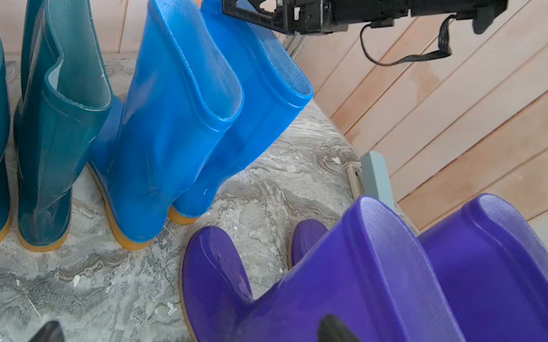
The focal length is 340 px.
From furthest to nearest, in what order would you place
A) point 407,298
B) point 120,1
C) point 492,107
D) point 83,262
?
1. point 492,107
2. point 120,1
3. point 83,262
4. point 407,298

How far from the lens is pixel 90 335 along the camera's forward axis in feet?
1.17

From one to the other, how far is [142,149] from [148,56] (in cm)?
8.7

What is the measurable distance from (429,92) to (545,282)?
52.0 centimetres

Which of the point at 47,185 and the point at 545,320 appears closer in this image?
the point at 47,185

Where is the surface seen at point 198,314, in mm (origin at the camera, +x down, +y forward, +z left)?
(153, 403, 90)

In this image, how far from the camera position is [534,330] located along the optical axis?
1.088 ft

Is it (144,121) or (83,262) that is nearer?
(144,121)

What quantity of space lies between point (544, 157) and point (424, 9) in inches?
21.49

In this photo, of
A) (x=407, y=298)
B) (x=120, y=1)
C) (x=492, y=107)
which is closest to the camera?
(x=407, y=298)

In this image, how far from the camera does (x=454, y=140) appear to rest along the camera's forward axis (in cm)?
78.3

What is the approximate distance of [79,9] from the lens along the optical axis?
22.3cm

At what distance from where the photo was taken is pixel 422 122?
81.0 cm

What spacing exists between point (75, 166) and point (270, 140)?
0.632 ft

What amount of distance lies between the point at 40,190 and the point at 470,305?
387mm

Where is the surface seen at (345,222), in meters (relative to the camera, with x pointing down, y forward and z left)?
(0.033, 0.268, -0.046)

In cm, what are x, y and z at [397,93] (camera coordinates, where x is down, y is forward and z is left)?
(-16.3, 82.5, -25.5)

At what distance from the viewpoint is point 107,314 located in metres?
0.37

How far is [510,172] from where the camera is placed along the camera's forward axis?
743mm

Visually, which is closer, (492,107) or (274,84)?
(274,84)

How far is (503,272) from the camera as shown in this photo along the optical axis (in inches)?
13.83

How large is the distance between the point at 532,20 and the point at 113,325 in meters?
0.78

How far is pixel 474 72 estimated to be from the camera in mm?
735
